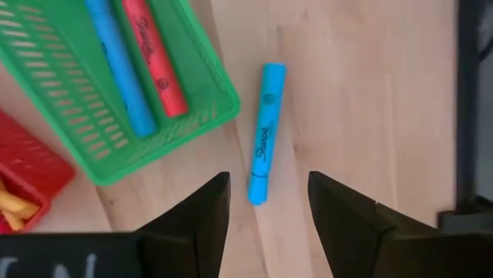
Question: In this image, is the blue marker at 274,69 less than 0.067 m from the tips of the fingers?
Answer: no

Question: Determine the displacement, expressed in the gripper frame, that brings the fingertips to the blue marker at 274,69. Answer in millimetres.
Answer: 10 mm right, 41 mm up and 111 mm forward

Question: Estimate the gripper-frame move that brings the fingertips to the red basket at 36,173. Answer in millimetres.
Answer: 167 mm left, 29 mm down and 66 mm forward

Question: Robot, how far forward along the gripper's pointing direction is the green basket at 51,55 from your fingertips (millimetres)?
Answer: 91 mm

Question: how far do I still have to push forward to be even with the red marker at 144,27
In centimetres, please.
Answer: 10.3 cm

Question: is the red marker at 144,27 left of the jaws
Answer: yes

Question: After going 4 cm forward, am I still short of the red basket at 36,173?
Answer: yes

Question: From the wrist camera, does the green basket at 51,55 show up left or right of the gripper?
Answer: left

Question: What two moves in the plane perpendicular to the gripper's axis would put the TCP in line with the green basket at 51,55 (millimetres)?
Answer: 152 mm left and 53 mm up

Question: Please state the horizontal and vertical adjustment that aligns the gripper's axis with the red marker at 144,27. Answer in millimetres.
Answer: 87 mm left and 72 mm up

